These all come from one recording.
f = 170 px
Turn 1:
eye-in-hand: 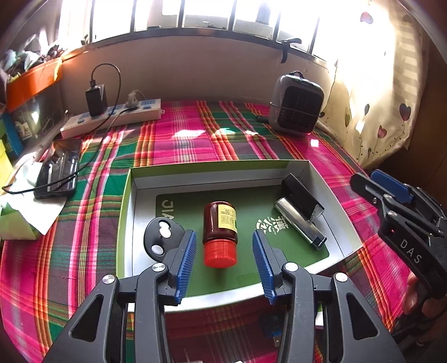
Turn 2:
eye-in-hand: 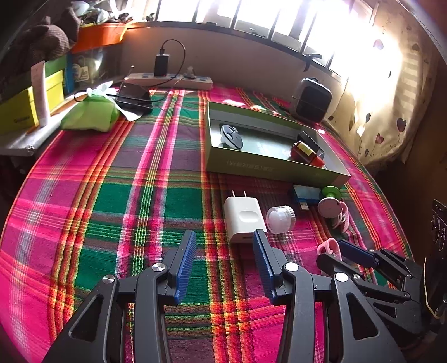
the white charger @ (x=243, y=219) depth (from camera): 0.146 m
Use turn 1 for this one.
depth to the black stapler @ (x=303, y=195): 0.194 m
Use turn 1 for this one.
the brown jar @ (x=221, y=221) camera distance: 0.140 m
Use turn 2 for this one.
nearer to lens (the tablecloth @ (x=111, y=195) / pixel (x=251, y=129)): The tablecloth @ (x=111, y=195)
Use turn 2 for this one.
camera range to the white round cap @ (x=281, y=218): 0.152 m
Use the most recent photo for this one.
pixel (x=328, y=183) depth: 0.239 m
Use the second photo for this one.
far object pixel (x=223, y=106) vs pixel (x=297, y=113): Pixel (x=297, y=113)
